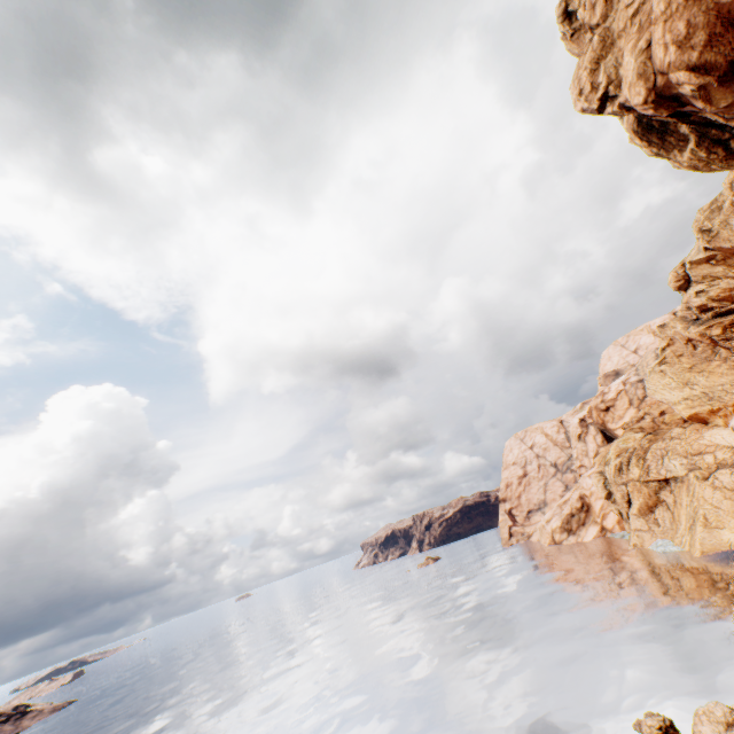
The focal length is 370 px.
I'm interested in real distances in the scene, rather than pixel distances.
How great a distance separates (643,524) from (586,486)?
23.2 metres

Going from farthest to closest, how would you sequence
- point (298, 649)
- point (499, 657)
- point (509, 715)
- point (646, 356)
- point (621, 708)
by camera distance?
point (646, 356) > point (298, 649) > point (499, 657) > point (509, 715) > point (621, 708)

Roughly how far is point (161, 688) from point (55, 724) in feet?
85.6

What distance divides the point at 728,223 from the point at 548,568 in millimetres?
54087

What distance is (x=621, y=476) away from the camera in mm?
60906

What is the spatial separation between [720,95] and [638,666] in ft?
114

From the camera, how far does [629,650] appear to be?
94.7ft

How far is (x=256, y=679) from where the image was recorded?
2282 inches

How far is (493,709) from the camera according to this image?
27656 millimetres

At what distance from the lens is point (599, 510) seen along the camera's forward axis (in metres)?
72.2

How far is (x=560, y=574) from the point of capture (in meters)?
55.6

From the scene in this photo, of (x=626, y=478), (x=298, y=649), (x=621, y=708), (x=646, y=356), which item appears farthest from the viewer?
(x=646, y=356)

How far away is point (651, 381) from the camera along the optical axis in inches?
2405

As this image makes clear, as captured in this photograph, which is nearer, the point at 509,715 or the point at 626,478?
the point at 509,715

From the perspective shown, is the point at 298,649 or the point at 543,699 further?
the point at 298,649

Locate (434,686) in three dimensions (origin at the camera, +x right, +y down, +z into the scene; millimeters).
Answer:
(6324, 30107, 34594)

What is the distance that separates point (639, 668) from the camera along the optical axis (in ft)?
86.3

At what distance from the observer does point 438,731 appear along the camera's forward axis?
27.4 m

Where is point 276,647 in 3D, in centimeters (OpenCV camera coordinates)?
(-1855, 5778, 7562)

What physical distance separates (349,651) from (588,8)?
7104 cm

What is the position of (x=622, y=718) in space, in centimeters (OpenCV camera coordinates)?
(1535, 2115, 2208)

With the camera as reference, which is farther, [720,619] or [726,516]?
[726,516]

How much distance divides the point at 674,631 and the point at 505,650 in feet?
48.8
